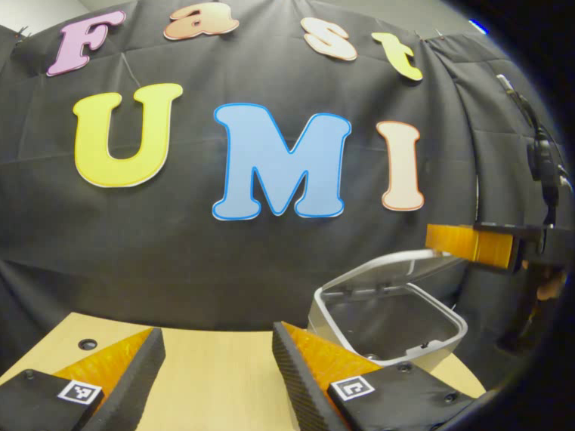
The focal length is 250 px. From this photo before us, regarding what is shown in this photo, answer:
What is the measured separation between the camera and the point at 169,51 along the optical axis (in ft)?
1.615

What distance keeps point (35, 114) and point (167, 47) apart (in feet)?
1.622

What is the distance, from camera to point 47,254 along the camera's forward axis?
0.422 m

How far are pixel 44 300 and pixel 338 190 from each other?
3.300ft

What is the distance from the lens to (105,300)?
1.626 ft

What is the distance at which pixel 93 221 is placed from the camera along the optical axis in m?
0.468

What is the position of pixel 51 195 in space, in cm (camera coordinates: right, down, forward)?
(-62.8, -7.4, 42.0)

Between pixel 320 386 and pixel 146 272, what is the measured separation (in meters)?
0.588

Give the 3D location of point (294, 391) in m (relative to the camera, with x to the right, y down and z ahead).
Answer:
(0.011, 0.088, 0.082)

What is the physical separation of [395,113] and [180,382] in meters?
1.032

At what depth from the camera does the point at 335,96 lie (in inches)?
24.78

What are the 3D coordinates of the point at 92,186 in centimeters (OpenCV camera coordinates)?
(-48.5, -9.5, 46.1)

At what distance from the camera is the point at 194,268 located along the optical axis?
1.810 ft

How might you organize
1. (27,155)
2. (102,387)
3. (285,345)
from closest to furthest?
1. (102,387)
2. (285,345)
3. (27,155)

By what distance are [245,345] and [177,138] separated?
0.649m

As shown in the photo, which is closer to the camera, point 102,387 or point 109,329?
point 102,387

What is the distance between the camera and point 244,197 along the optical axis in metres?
0.567

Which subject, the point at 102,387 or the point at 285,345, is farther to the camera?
the point at 285,345

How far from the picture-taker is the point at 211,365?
1.505 feet

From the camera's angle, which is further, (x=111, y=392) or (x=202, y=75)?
(x=202, y=75)

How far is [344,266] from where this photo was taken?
66.5cm

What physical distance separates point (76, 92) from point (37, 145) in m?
0.224

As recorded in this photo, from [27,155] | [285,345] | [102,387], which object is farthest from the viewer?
[27,155]
